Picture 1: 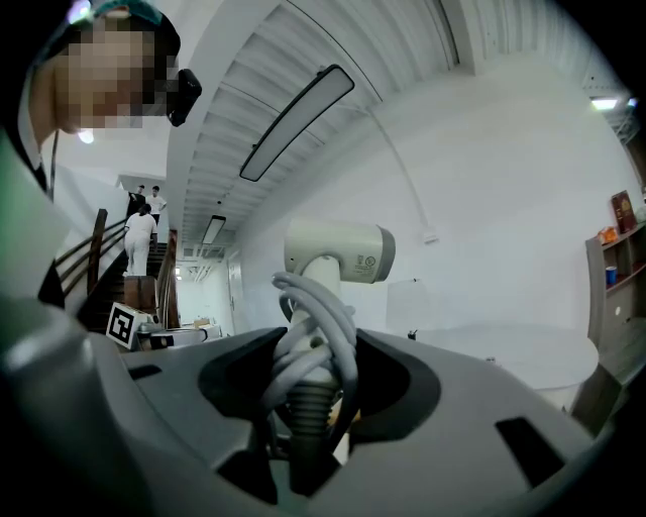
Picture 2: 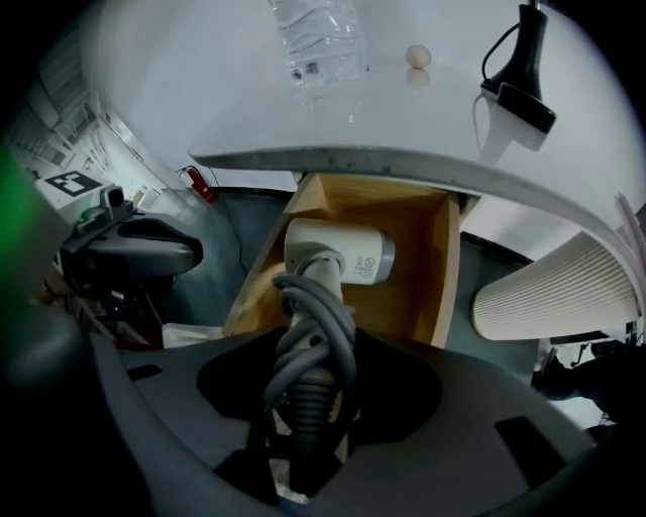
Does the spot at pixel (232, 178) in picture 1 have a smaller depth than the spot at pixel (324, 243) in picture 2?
No.
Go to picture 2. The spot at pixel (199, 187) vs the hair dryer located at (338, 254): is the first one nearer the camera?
No.
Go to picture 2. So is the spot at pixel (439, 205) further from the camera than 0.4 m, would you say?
No.
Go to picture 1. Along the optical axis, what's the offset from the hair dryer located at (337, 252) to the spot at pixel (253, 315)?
2.43 m.
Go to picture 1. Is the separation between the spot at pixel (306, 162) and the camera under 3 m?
Yes.
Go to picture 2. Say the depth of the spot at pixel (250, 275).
0.18 m.
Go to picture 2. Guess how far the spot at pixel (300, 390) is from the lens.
0.08 m.
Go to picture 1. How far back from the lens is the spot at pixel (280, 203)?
2.09 m.
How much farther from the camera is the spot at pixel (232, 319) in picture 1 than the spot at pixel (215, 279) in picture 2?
2.55 m.
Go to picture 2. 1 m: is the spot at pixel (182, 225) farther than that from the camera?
Yes.
